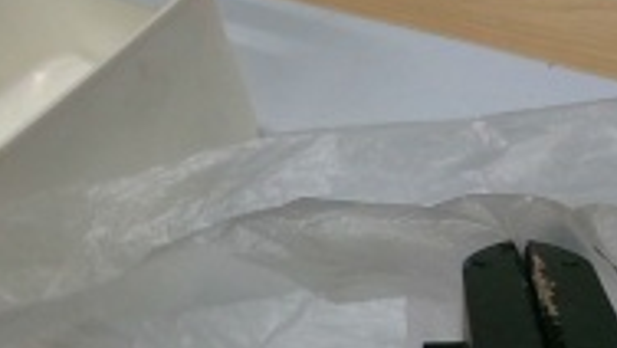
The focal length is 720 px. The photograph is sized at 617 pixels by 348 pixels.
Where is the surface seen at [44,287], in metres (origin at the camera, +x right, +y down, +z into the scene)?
(-0.086, 0.039, 0.257)

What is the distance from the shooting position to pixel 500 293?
0.287ft

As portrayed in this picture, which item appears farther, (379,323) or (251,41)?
(251,41)

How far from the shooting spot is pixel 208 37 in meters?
0.31

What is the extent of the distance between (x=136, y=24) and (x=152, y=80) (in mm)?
115

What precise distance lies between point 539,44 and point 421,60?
72 mm

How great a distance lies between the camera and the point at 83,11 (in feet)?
1.39

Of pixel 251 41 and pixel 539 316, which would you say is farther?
pixel 251 41

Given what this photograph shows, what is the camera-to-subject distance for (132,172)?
29.4 centimetres

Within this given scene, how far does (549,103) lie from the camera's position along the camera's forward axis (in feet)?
1.06

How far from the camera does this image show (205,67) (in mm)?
313

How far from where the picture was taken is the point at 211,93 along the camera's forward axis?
0.32m

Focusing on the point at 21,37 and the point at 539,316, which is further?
the point at 21,37

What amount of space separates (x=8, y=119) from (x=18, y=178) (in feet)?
0.64

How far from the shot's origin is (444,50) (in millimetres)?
379

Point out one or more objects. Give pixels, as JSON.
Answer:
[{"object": "bag", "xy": [254, 224]}]

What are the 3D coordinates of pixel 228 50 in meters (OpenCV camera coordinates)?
(-0.032, -0.052, 0.323)
